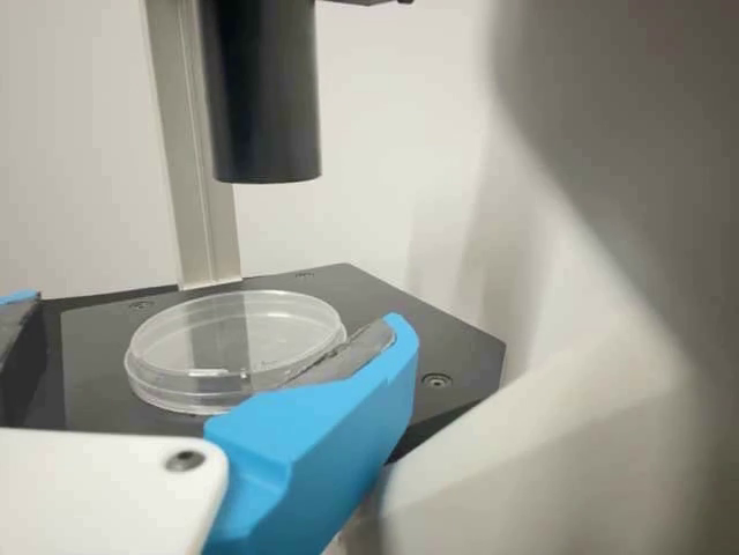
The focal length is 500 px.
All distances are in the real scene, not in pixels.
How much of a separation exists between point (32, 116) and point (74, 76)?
7.8 cm

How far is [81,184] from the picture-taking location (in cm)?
74.3

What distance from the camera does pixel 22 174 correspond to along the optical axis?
28.12 inches

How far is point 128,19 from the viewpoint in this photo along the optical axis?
0.69 meters

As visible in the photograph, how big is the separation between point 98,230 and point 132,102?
7.81 inches

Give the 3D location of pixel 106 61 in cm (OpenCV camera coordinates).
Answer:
(-36.4, -29.6, 70.3)

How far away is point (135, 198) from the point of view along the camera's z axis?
77.4 cm

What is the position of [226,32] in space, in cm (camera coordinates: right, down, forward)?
(-5.0, -8.4, 17.6)

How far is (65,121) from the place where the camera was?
27.96 inches

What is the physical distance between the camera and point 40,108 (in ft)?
2.28

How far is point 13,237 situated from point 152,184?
0.21m

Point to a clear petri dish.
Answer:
[232,342]

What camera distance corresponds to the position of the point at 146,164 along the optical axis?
2.504ft

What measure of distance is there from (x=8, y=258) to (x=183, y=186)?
0.60 metres

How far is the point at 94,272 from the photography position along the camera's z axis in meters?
0.79
